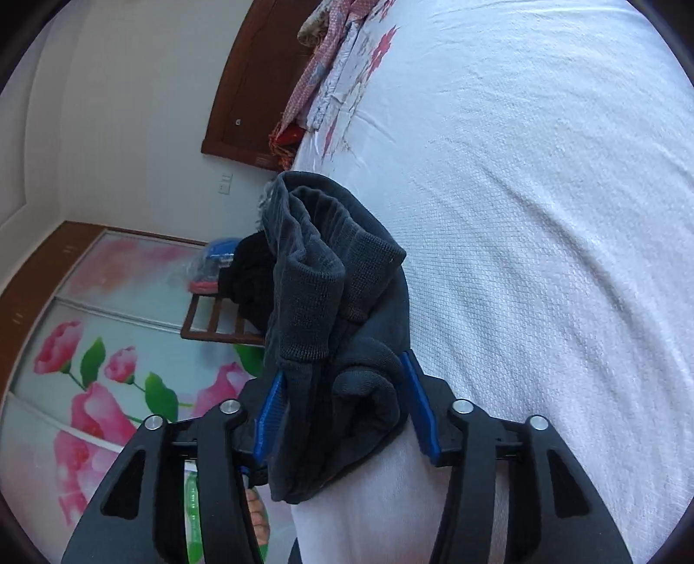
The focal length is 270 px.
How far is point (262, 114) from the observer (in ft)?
4.650

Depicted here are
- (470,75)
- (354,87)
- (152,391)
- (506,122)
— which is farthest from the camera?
(152,391)

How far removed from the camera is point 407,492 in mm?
116

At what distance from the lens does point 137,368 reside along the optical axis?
1070 mm

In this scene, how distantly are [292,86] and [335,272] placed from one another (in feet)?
5.961

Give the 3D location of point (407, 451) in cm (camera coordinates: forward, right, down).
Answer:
(12.5, 3.3, 8.8)

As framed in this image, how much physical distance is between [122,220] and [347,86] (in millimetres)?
2281

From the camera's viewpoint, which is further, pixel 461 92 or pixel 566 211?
pixel 461 92

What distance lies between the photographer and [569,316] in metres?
0.065

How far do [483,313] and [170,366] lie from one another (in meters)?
1.553

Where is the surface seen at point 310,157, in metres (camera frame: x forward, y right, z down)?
(0.691, -0.106, -0.379)

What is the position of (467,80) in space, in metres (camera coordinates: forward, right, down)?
(0.118, 0.076, -0.134)

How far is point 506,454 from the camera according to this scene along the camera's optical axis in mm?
61

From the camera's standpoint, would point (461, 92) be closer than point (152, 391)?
Yes

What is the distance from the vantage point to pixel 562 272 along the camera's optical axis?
2.73 inches

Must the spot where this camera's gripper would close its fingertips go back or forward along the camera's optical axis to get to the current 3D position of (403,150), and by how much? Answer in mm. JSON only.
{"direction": "forward", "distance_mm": 59}

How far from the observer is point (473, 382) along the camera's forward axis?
99mm

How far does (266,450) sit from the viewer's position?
0.225 feet

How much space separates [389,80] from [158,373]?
1.543 m

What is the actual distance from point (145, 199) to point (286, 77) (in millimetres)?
1431

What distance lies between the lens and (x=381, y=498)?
0.440 feet

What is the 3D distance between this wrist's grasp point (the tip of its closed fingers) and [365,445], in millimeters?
52

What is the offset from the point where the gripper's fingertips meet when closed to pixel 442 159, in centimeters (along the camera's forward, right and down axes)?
(1.1, 5.6, -11.5)

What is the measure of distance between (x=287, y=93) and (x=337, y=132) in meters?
1.393

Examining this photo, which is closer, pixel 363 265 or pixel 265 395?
pixel 265 395

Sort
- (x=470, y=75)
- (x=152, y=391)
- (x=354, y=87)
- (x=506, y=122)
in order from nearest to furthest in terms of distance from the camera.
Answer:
1. (x=506, y=122)
2. (x=470, y=75)
3. (x=354, y=87)
4. (x=152, y=391)

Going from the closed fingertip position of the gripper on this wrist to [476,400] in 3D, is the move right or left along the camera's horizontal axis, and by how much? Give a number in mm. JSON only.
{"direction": "right", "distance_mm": 52}
